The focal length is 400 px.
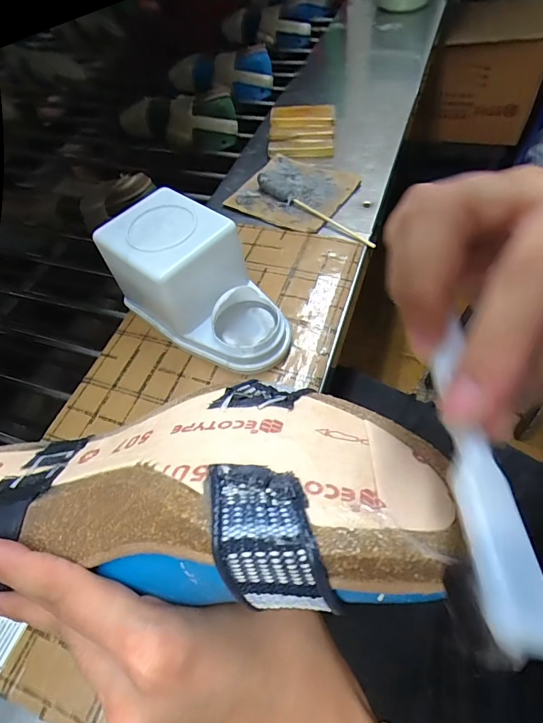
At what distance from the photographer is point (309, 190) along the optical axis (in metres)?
0.558

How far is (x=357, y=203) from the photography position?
54.1cm

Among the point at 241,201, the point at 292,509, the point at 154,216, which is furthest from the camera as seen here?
the point at 241,201

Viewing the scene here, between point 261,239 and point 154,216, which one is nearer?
point 154,216

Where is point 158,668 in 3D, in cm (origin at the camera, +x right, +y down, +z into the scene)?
(-3.6, 9.8, 12.9)

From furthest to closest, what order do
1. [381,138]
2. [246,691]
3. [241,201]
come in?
[381,138], [241,201], [246,691]

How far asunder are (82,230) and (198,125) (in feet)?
0.952

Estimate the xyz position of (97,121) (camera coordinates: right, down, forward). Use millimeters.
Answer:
(-327, -452, 756)

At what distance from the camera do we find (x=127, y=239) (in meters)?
0.363

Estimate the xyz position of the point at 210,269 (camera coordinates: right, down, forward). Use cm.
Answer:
(-5.7, -8.7, 38.1)

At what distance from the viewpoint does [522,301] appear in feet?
0.349

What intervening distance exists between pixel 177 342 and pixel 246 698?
31.4 cm

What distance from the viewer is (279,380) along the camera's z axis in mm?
388

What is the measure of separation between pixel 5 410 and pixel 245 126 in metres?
0.742

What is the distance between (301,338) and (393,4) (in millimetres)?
920

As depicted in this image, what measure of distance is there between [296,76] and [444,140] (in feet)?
1.868

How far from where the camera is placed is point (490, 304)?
0.112 m

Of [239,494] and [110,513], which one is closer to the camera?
[239,494]

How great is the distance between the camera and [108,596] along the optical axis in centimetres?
14.4

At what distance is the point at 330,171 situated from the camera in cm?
58.1

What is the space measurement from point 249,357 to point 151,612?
0.823ft

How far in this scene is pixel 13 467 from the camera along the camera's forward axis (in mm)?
204

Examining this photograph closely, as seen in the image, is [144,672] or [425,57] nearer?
[144,672]
